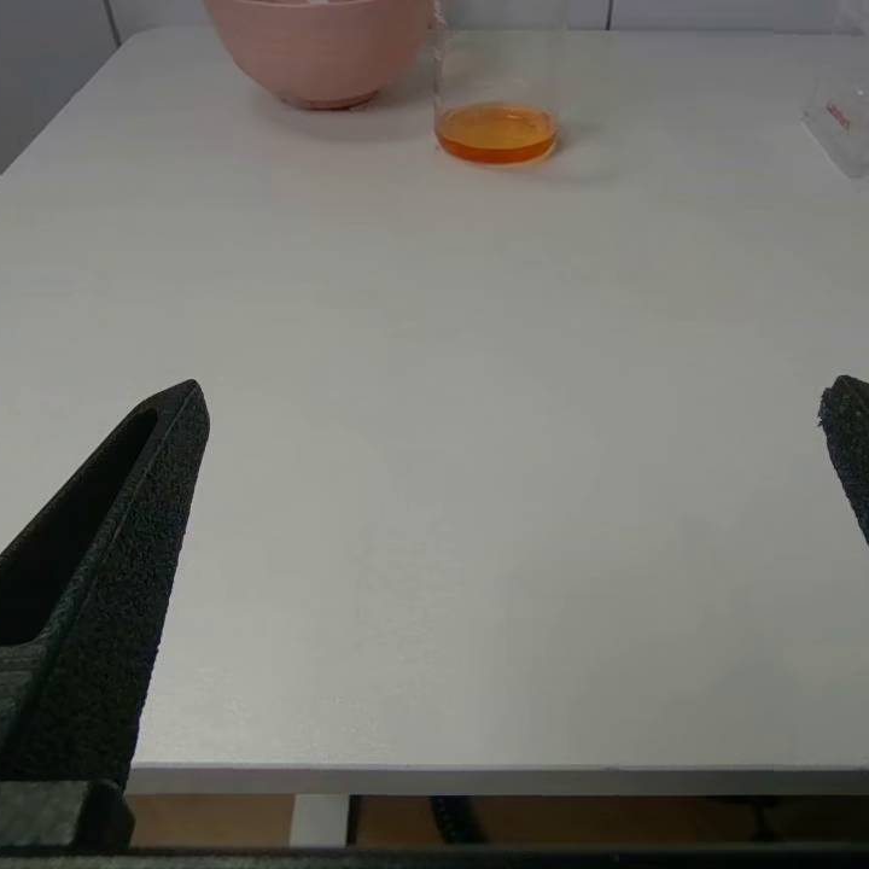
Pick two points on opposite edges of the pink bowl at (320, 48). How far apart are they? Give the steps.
Actual size ≈ 11.7 cm
Edges: (229, 54), (419, 54)
Size in the image = 419 - 229 = 190 px
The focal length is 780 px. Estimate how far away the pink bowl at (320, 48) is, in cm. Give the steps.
Depth = focal length × actual size / size in the image = 780 × 11.7 / 190 = 48.0 cm
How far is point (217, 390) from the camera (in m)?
0.317
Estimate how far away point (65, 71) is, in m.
0.663
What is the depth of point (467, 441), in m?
0.296
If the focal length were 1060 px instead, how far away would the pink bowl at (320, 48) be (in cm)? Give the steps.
Depth = focal length × actual size / size in the image = 1060 × 11.7 / 190 = 65.3 cm
